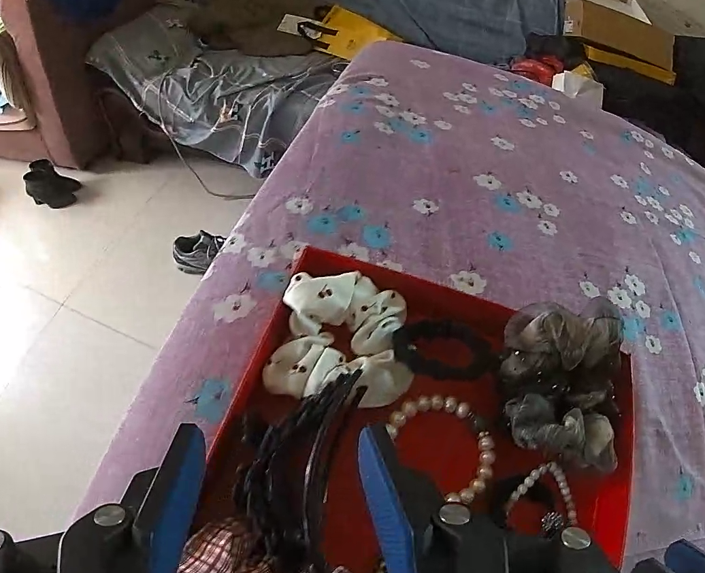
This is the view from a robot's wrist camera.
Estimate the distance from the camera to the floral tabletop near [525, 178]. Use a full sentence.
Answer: The distance between the lens and the floral tabletop near [525, 178] is 388 mm.
